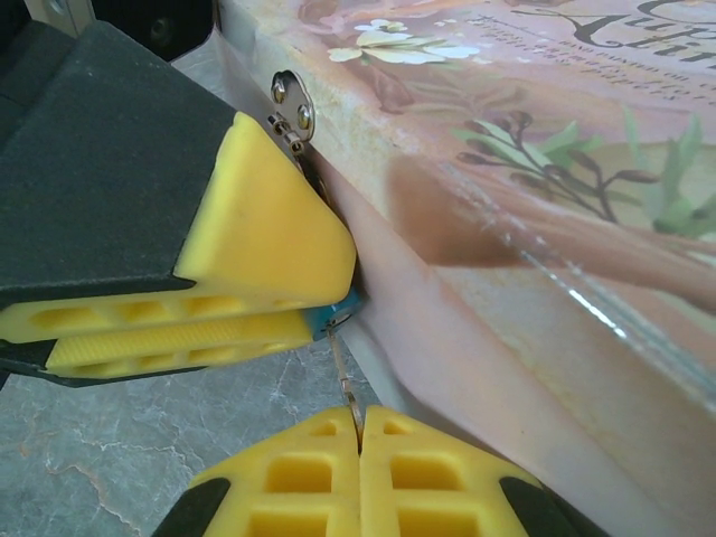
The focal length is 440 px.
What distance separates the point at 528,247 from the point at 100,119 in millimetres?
70

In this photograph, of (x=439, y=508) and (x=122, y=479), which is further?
(x=122, y=479)

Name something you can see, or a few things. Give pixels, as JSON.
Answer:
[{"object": "lid script", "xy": [660, 17]}, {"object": "key", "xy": [345, 375]}]

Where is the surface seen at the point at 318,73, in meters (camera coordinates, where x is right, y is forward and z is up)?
(-0.008, 0.084, 0.037)

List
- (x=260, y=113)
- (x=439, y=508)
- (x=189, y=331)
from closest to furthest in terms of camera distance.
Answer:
(x=439, y=508) < (x=189, y=331) < (x=260, y=113)

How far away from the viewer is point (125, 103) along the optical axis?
0.246ft

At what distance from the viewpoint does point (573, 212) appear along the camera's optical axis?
50mm

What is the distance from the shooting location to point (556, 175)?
54 millimetres

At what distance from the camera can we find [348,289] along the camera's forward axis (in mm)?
99

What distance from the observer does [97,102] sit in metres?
0.073

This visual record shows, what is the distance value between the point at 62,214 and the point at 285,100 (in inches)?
2.09

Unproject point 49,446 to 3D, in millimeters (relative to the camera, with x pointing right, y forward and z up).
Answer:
(-184, 255, -107)

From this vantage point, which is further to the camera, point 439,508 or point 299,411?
point 299,411

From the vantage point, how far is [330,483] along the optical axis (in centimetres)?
7.1

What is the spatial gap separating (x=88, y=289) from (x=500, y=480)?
0.217 feet

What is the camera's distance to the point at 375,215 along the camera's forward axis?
3.34 inches

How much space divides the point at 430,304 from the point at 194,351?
0.064 metres

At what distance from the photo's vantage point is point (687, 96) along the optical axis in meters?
0.064
